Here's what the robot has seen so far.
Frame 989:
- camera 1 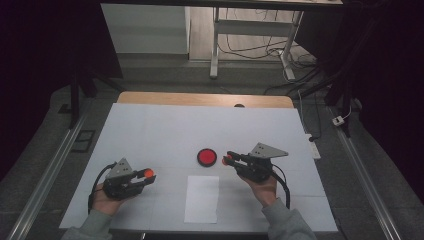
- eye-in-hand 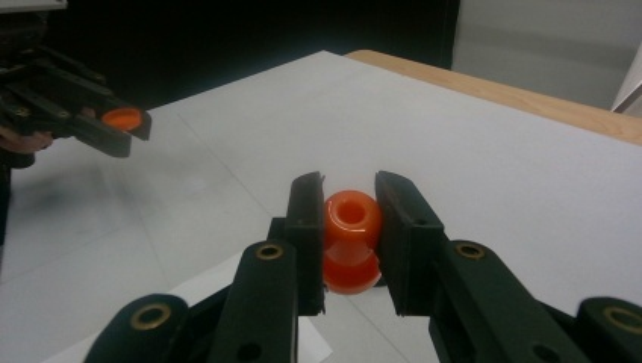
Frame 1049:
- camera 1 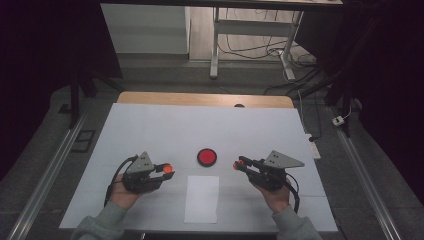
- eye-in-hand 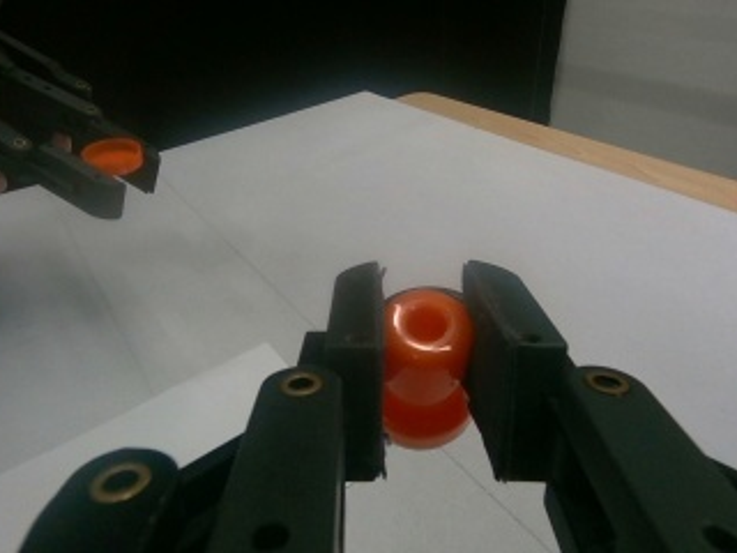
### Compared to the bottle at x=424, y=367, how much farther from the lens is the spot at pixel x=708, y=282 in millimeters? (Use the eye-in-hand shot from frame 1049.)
Roughly 211 millimetres

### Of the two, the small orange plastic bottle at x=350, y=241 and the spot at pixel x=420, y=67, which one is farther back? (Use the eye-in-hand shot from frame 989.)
The spot at pixel x=420, y=67

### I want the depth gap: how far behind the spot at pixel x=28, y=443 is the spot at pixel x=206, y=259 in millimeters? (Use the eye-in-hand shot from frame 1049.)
Roughly 121 millimetres

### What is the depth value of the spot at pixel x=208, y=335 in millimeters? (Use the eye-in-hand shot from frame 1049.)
Roughly 297 millimetres

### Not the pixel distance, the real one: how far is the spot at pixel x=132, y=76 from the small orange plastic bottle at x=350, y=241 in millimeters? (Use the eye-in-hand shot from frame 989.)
Roughly 599 millimetres

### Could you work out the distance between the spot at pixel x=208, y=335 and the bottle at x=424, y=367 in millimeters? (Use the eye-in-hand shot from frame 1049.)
Roughly 234 millimetres

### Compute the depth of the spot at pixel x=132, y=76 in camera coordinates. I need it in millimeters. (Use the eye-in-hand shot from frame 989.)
Roughly 553 millimetres

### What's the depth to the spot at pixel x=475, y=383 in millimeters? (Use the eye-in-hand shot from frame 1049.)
Roughly 88 millimetres

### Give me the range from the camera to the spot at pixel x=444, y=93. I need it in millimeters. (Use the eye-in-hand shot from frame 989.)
Roughly 427 millimetres

